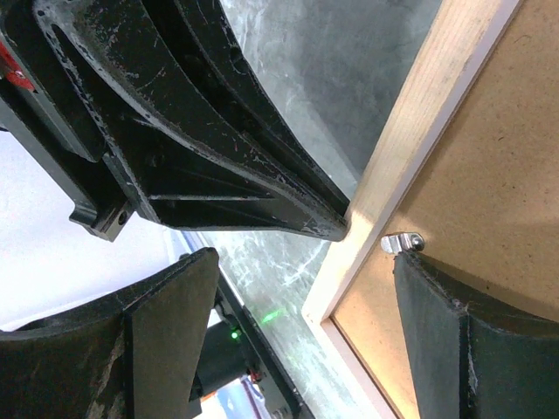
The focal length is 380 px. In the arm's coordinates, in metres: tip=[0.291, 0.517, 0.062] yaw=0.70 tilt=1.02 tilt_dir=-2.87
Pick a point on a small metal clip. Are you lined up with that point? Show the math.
Small metal clip: at (400, 242)
Where the gripper would land, going straight down: (342, 241)
Error right in the picture ≈ 0.020 m
Error up in the picture ≈ 0.005 m
Picture right, in the arm's axes = (cos(yaw), sin(yaw)) = (cos(0.70), sin(0.70)) = (0.765, 0.644)
Picture up, in the arm's axes = (-sin(yaw), cos(yaw)) = (-0.644, 0.765)
Move = error right × picture right + error up × picture up = 0.020 × (0.765, 0.644) + 0.005 × (-0.644, 0.765) = (0.012, 0.017) m
New position = tip + move = (0.291, 0.517) + (0.012, 0.017) = (0.303, 0.534) m
Length of the move = √(0.012² + 0.017²) = 0.021 m
Lined up (within 0.02 m)? 0.021 ≥ 0.02, so no
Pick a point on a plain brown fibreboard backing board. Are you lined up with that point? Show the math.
Plain brown fibreboard backing board: at (541, 204)
Where the gripper would land, going straight down: (342, 241)
Error right in the picture ≈ 0.064 m
Error up in the picture ≈ 0.040 m
Picture right, in the arm's axes = (cos(yaw), sin(yaw)) = (cos(0.70), sin(0.70)) = (0.765, 0.644)
Picture up, in the arm's axes = (-sin(yaw), cos(yaw)) = (-0.644, 0.765)
Move = error right × picture right + error up × picture up = 0.064 × (0.765, 0.644) + 0.040 × (-0.644, 0.765) = (0.023, 0.072) m
New position = tip + move = (0.291, 0.517) + (0.023, 0.072) = (0.314, 0.589) m
Length of the move = √(0.023² + 0.072²) = 0.076 m
Lined up (within 0.02 m)? 0.076 ≥ 0.02, so no
